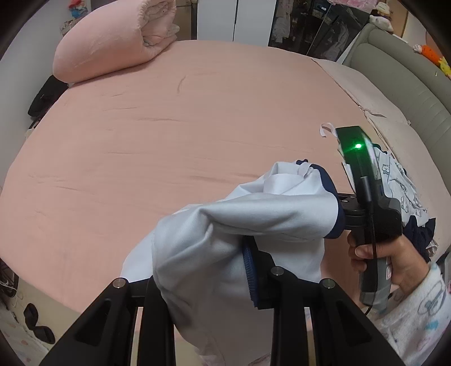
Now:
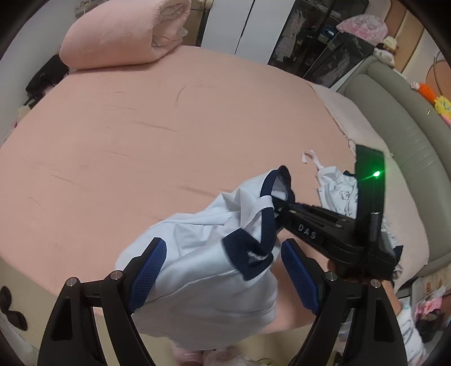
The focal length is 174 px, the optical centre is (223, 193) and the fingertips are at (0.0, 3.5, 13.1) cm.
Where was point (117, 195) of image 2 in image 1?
[123, 194]
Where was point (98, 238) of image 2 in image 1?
[106, 241]
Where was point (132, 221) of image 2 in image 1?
[139, 219]
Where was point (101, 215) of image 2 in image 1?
[108, 216]
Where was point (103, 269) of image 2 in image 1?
[112, 272]
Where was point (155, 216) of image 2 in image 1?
[164, 210]
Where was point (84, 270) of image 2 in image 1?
[94, 276]
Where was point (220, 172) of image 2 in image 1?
[232, 155]
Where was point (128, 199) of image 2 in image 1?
[134, 195]
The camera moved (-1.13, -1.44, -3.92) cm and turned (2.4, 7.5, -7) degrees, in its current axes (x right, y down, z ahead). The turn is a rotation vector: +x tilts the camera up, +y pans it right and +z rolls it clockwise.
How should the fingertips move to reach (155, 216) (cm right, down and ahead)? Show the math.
Match in image 1: (164, 210)
Lens distortion: too large to triangulate
Depth by eye ≈ 29.0 cm
Right of the camera ≈ -12.1 cm
Down from the camera ≈ 4.2 cm
Offset = (right, down, depth) - fingertips = (-12.1, 4.2, 29.0) - (0.0, 3.5, 13.1) = (-12.1, 0.7, 15.9) cm
Would the fingertips close on that exact spot? no
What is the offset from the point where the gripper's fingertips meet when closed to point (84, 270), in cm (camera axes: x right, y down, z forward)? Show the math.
Match in image 1: (94, 276)
Lens distortion: large, but it has little effect on this depth
With the camera's turn undone = (94, 276) rotated by (-2.4, -7.5, 7) degrees = (40, 276)
Disparity in x = 40 - 84 = -44 px
Pixels from centre = 40 - 223 = -183 px
Depth = (focal length × move right - pixels from centre × move ahead) / disparity = (174 × (-1.13) - (-183) × (-3.92)) / (-44) = (-196.62 - 717.36) / (-44) = -913.98 / (-44) = 20.8 cm
Right of the camera ≈ -24.3 cm
Down from the camera ≈ 13.7 cm
Offset = (right, down, depth) - fingertips = (-24.3, 13.7, 20.8) - (0.0, 3.5, 13.1) = (-24.3, 10.2, 7.7) cm
Would the fingertips close on that exact spot? no
